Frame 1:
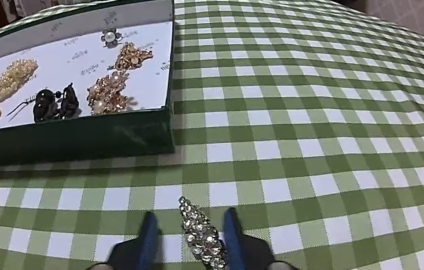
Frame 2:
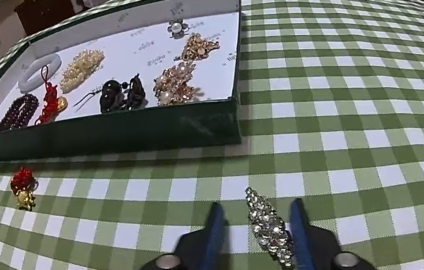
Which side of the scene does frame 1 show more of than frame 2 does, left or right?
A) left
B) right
B) right
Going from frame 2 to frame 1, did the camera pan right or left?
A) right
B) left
A) right
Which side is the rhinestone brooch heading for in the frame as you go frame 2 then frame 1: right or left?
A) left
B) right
A) left
